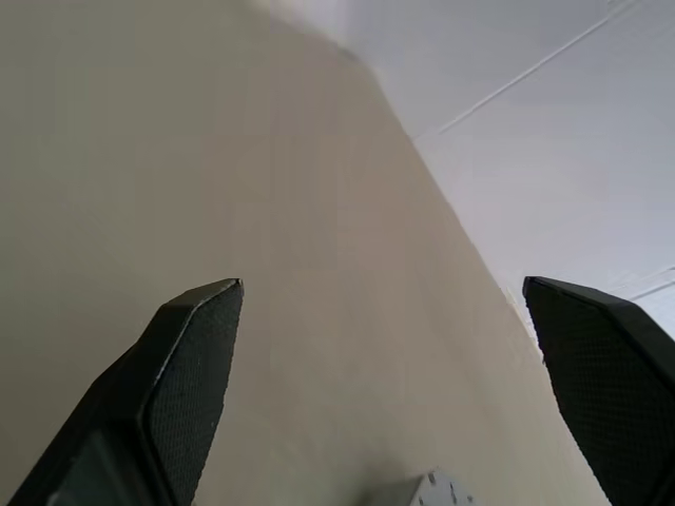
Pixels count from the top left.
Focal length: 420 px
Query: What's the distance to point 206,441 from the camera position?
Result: 79mm
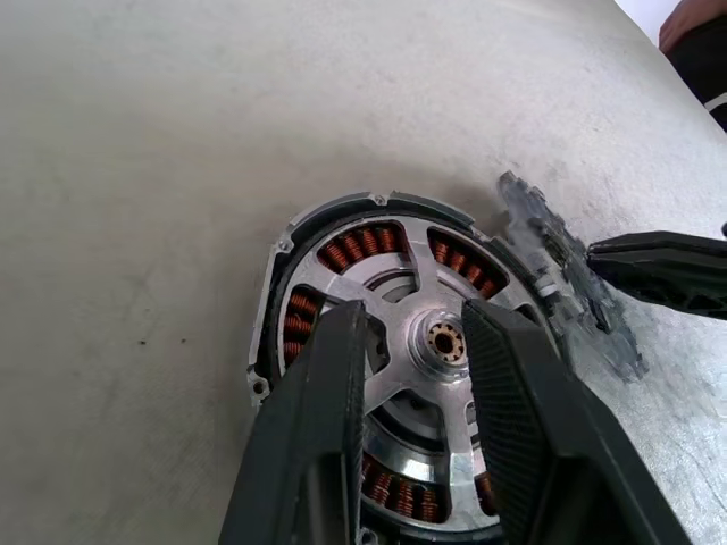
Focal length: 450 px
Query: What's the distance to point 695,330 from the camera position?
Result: 212mm
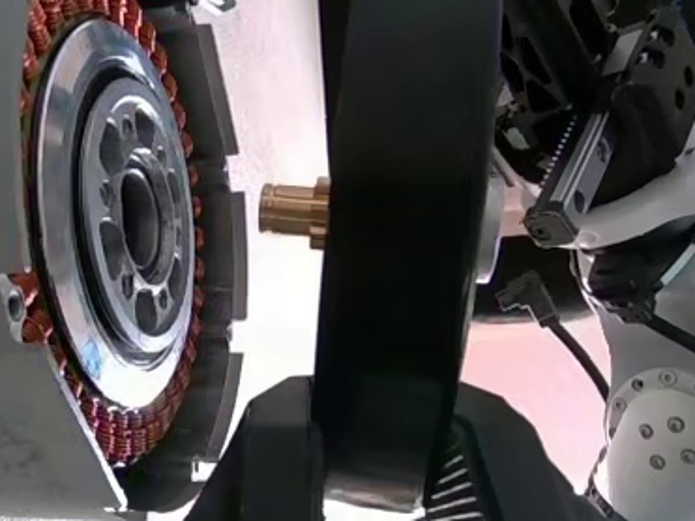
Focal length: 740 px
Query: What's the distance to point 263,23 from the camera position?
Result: 322mm
